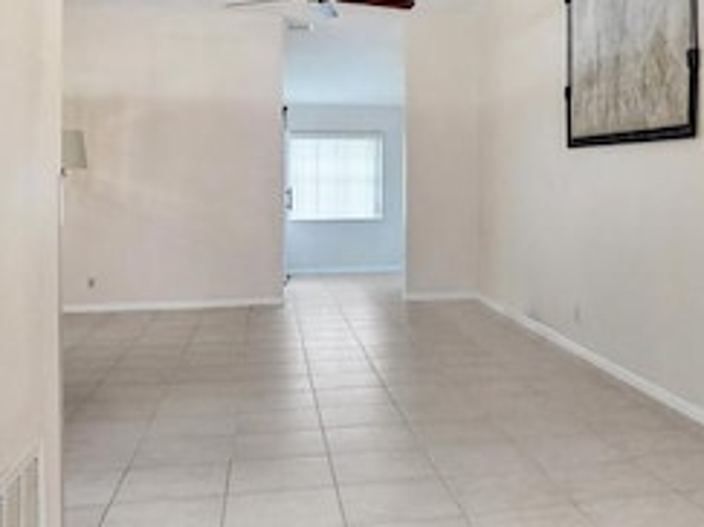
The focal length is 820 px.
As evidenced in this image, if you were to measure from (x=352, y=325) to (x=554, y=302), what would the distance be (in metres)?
1.81

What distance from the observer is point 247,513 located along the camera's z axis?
3184 millimetres

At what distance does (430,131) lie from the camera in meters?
8.19

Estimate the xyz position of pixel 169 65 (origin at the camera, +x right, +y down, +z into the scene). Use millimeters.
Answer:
(-1690, -1926, 8075)

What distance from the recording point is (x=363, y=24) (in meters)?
8.15

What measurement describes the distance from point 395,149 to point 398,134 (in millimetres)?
222

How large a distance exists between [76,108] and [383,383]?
463cm

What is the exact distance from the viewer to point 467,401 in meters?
4.56

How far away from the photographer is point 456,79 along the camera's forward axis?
26.8 ft

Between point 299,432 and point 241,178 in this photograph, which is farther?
point 241,178

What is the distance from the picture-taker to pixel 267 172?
8.22 m

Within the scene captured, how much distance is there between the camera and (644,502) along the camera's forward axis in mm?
3048

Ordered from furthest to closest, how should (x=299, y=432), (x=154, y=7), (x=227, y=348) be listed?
(x=154, y=7)
(x=227, y=348)
(x=299, y=432)

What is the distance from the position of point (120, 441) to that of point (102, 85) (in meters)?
4.84

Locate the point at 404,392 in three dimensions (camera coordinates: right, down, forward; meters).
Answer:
(0.33, 0.71, 4.78)

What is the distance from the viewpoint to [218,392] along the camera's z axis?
4.99m

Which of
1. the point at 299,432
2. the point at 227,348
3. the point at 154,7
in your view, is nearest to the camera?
the point at 299,432

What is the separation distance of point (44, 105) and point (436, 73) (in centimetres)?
649

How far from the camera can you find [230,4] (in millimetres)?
7638

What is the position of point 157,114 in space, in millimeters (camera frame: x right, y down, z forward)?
(-1786, -1453, 8105)

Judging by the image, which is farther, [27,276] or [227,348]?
[227,348]

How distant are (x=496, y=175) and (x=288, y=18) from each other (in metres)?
2.56

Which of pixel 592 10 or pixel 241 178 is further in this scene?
pixel 241 178
